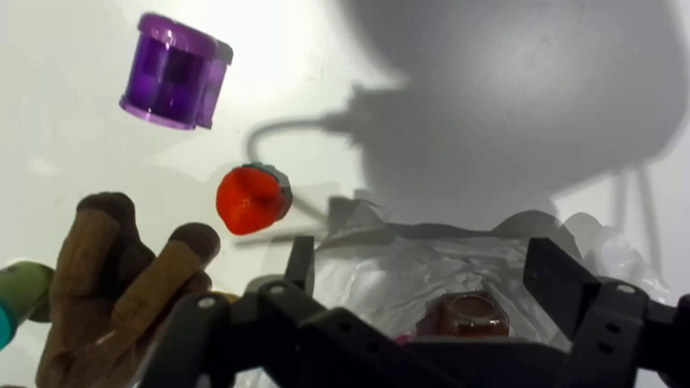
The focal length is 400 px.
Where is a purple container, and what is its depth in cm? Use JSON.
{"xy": [171, 72], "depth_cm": 23.5}
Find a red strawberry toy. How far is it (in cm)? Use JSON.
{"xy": [248, 200], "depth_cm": 26.1}
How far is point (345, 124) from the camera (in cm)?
28.8
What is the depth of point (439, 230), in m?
0.318
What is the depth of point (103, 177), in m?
0.293
